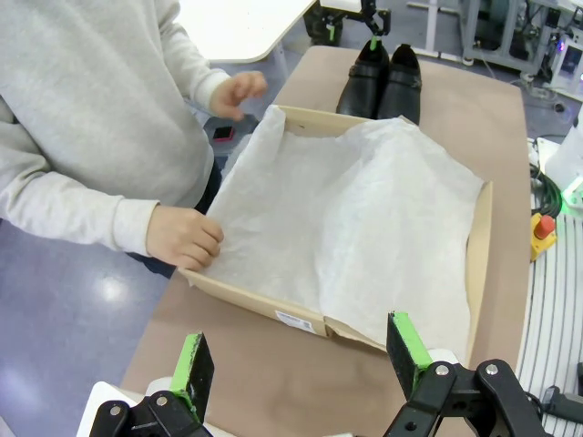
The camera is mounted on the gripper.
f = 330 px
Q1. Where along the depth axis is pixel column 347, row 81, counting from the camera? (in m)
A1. 0.680 meters

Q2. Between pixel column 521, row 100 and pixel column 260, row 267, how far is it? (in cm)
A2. 74.7 centimeters

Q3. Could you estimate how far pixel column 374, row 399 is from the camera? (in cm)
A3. 41.8 centimeters

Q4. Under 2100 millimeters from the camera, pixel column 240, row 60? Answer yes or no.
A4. yes

